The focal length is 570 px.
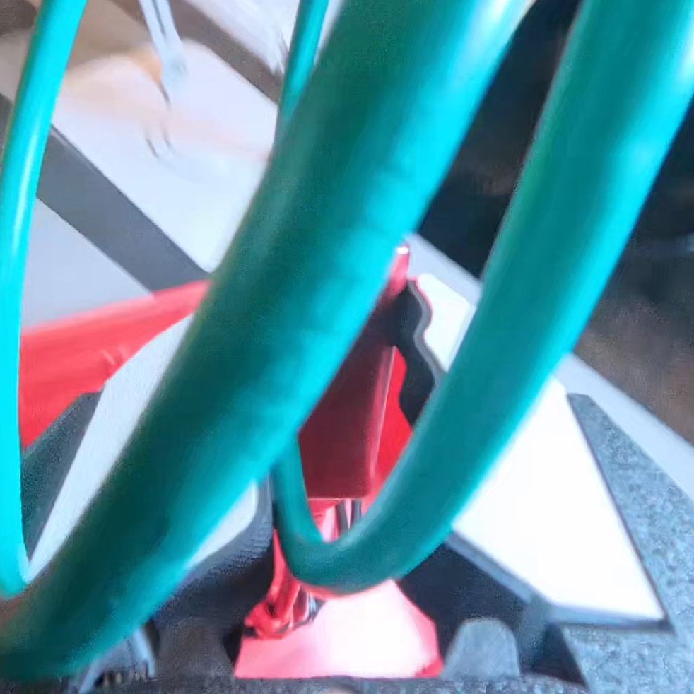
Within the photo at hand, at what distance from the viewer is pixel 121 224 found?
1.282ft

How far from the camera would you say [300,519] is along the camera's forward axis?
9.8cm

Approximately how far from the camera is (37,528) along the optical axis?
0.07 meters

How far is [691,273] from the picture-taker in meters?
1.80

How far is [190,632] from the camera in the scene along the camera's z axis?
0.06 metres

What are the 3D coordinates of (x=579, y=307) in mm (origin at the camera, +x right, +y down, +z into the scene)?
(17, -3, 43)

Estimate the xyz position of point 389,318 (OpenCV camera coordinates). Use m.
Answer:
(0.009, -0.007, 0.126)

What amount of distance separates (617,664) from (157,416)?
0.171 ft

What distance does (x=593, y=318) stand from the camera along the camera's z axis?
1.56 metres

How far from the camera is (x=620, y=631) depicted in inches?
2.46

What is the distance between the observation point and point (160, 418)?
4.3 centimetres

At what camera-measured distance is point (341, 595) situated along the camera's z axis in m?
0.07

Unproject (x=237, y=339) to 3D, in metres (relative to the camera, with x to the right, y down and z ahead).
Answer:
(-0.008, -0.001, 0.040)
